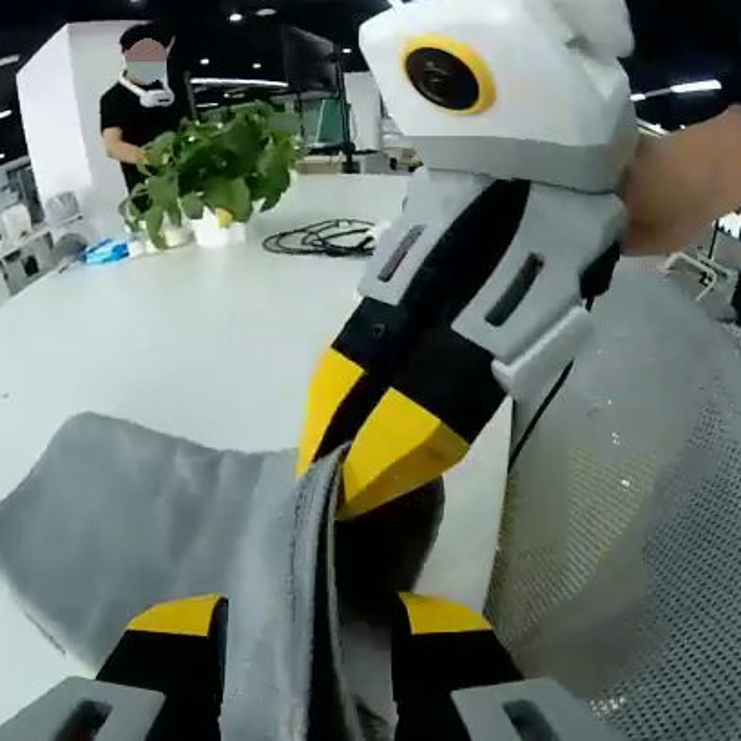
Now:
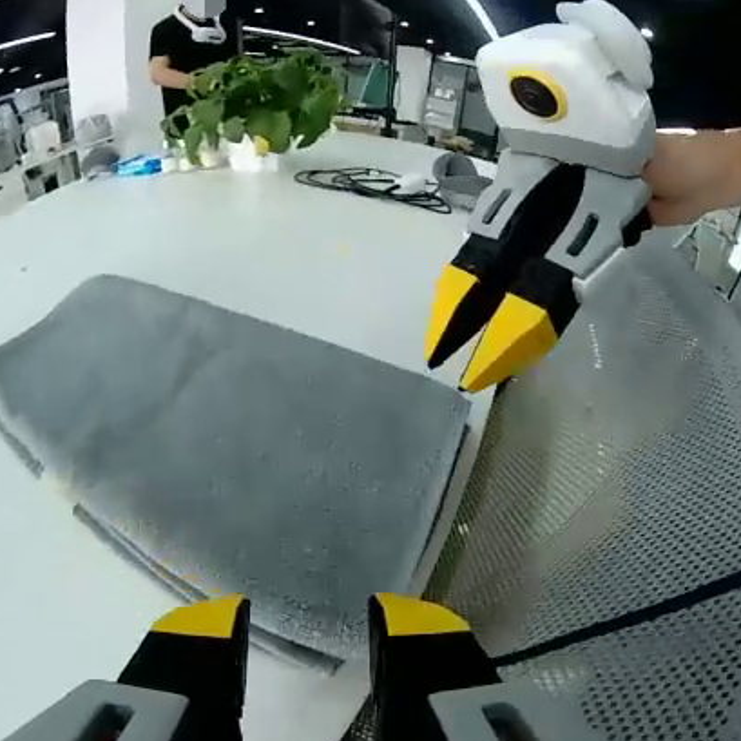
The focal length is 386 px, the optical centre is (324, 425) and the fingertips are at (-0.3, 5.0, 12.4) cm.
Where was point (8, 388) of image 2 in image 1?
[11, 560]
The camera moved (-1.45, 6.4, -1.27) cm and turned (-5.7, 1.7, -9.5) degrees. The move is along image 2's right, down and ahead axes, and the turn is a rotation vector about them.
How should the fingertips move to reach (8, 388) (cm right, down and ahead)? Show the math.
Same point in image 1: (11, 560)
Lens distortion: too large to triangulate
Estimated depth ≈ 21.0 cm
Right of the camera ≈ -23.0 cm
Down from the camera ≈ -2.7 cm
From the fingertips = (right, down, depth) - fingertips = (-23.0, -2.7, 21.0) - (-0.3, 5.0, 12.4) = (-22.7, -7.7, 8.6) cm
Between the fingers? no
